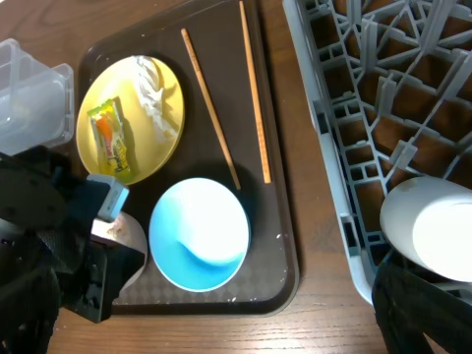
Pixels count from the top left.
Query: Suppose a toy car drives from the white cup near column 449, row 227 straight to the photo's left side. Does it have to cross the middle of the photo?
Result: Yes.
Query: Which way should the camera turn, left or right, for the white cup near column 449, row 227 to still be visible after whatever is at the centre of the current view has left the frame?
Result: Right.
